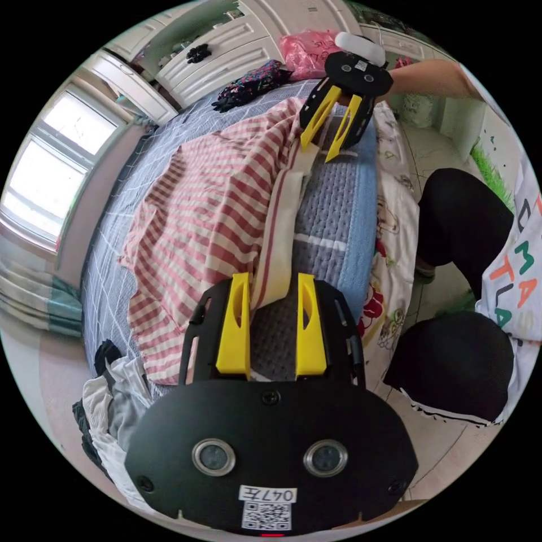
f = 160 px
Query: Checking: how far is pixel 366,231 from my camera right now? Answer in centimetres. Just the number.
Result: 17.2
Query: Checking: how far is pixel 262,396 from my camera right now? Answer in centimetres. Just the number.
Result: 4.7
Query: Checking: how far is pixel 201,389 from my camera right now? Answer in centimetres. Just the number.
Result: 4.7
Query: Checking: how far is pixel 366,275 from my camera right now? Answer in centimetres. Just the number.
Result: 16.1
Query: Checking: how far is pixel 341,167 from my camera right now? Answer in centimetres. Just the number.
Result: 20.6
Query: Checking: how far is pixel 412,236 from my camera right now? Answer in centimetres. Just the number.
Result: 16.7
